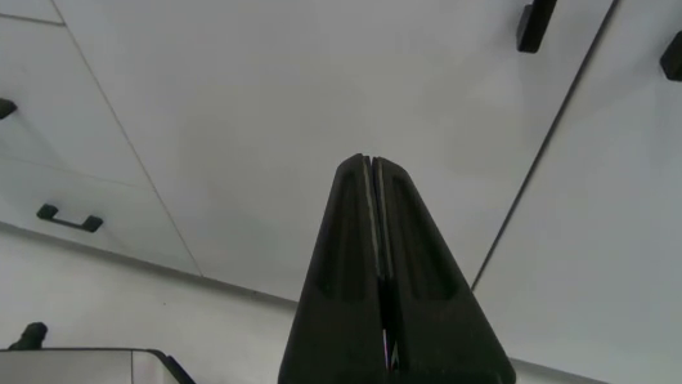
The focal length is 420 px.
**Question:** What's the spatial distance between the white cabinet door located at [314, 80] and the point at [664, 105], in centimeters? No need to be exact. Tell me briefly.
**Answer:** My estimate is 26 cm.

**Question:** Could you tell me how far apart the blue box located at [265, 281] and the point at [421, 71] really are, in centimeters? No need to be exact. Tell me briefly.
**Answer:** The camera can't see the blue box from here.

